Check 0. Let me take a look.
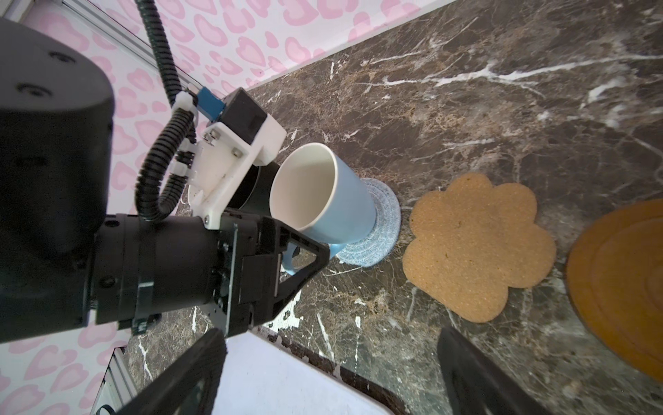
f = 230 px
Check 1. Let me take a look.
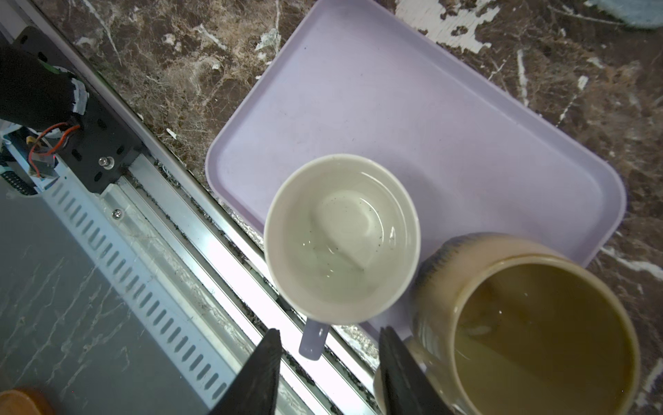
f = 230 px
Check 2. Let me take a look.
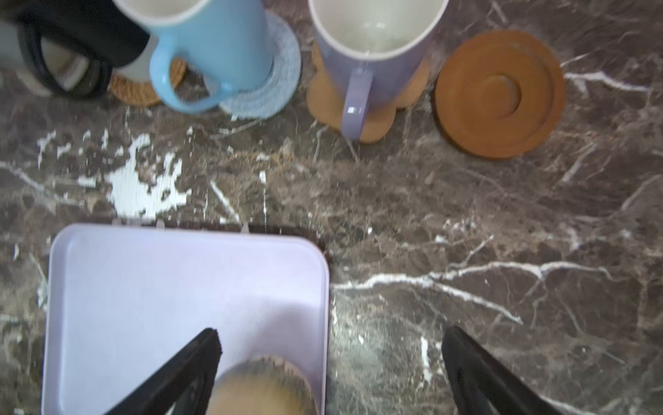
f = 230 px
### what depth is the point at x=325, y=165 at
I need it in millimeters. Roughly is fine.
About 237 millimeters.

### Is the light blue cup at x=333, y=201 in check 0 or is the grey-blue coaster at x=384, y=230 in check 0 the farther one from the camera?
The more distant is the grey-blue coaster.

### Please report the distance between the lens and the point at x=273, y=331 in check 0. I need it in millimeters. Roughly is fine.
The camera is 327 millimeters from the point at x=273, y=331 in check 0.

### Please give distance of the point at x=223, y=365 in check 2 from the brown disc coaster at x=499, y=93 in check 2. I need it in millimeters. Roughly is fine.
About 365 millimeters apart.

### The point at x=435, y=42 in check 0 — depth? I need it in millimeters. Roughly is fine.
Approximately 311 millimeters.

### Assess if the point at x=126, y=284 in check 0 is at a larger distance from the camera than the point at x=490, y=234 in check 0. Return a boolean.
false

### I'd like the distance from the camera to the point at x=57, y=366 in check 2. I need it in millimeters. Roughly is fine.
Depth: 259 millimeters.

